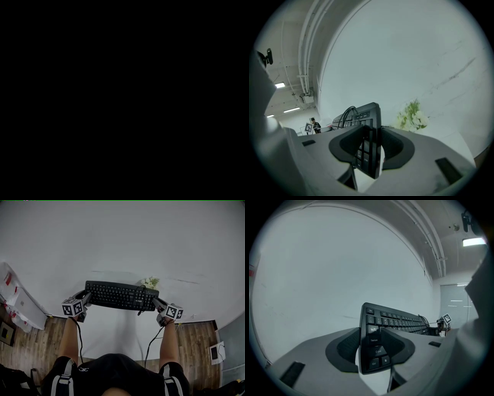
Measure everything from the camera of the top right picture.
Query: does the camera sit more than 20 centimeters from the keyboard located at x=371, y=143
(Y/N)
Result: N
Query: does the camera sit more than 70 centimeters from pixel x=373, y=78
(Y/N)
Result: N
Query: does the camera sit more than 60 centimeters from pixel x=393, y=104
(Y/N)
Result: N
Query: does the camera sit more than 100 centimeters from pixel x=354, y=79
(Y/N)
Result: N
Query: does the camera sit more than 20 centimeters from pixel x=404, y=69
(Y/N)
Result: Y
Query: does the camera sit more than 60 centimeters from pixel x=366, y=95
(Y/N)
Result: N
